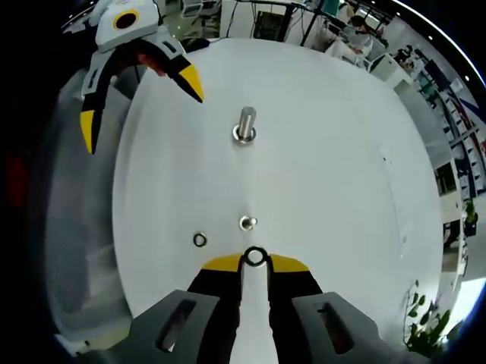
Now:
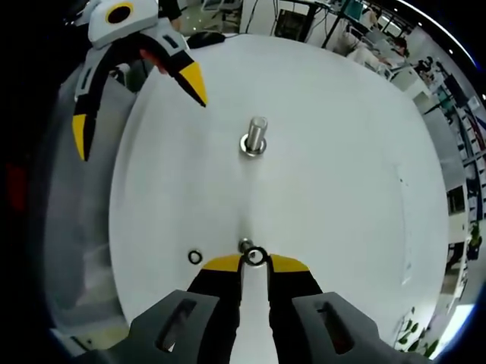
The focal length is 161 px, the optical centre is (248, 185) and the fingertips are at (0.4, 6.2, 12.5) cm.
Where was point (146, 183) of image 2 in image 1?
[147, 177]
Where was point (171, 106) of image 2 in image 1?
[167, 105]
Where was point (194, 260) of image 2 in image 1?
[199, 243]
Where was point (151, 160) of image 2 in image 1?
[152, 155]
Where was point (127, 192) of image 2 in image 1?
[130, 187]
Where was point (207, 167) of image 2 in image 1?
[205, 157]
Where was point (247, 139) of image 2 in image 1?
[238, 129]
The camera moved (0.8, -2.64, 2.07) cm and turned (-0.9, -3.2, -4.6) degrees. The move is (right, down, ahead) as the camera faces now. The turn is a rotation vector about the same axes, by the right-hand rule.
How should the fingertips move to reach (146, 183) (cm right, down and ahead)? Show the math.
Match in image 1: (147, 177)
Lens distortion: too large to triangulate
Depth ≈ 19.9 cm
Right of the camera ≈ -14.8 cm
Down from the camera ≈ -0.3 cm
From the fingertips = (right, down, depth) − fingertips = (-14.8, -0.3, 19.9) − (0.4, 6.2, 12.5) = (-15.2, -6.5, 7.4) cm
Between the fingers? no
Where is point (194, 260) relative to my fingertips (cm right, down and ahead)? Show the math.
Match in image 1: (199, 243)
Lens distortion: too large to triangulate
Depth ≈ 18.1 cm
Right of the camera ≈ -6.9 cm
Down from the camera ≈ 9.6 cm
From the fingertips = (right, down, depth) − fingertips = (-6.9, 9.6, 18.1) − (0.4, 6.2, 12.5) = (-7.3, 3.4, 5.6) cm
Between the fingers? no
